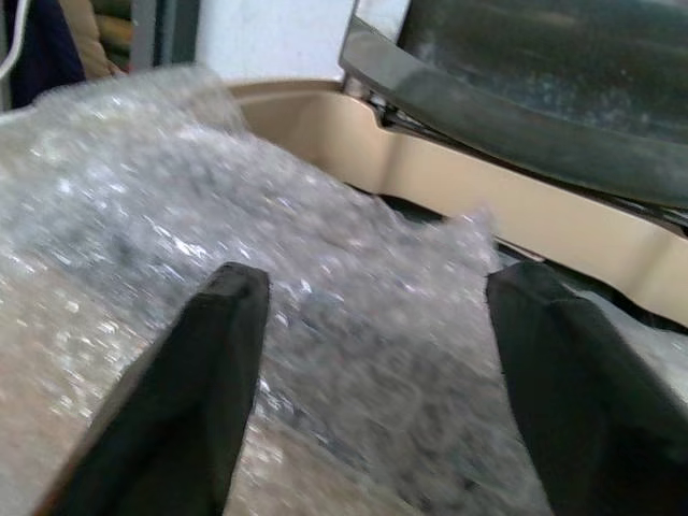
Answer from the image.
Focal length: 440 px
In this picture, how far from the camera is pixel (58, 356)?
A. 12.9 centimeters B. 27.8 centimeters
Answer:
A
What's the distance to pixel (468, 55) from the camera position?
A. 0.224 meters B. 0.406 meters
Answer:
B
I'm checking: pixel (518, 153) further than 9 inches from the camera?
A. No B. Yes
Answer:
B
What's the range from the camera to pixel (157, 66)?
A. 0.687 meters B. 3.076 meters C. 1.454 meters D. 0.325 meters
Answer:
A
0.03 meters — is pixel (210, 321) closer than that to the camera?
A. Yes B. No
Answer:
B
